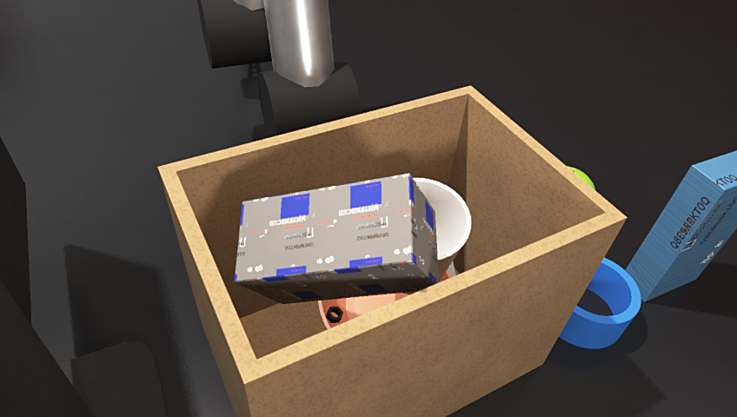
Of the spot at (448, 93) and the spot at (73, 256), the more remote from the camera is the spot at (73, 256).
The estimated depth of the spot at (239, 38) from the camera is 24.8 inches.
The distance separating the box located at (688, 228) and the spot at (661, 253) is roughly 1.9 inches.
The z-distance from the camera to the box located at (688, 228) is 21.4 inches.
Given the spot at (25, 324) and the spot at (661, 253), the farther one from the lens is the spot at (661, 253).
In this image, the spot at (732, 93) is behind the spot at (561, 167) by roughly 21.2 inches.
